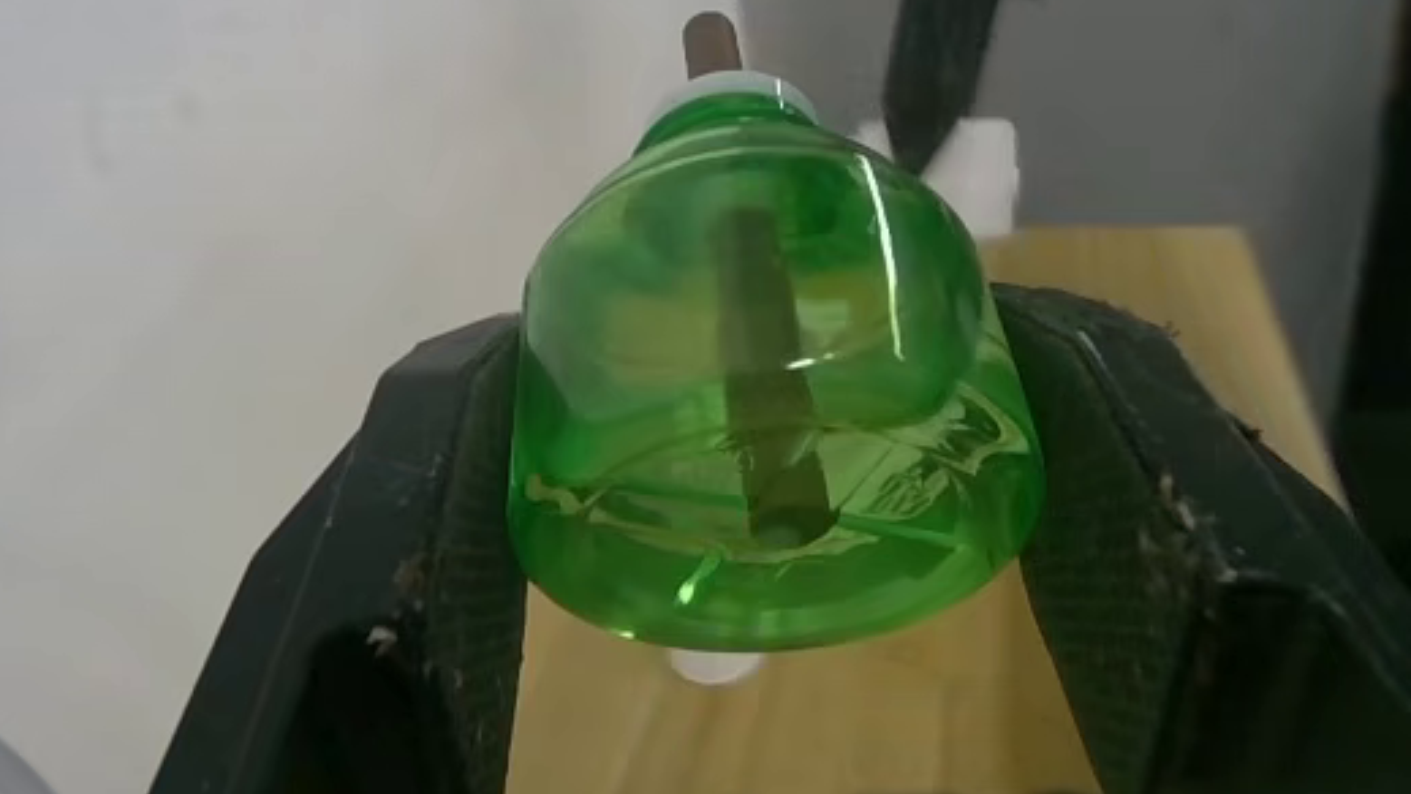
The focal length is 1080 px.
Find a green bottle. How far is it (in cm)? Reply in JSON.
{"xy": [844, 460], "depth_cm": 8.1}
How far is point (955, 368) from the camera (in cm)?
8.2
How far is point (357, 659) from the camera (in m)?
0.062
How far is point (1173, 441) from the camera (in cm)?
7.2
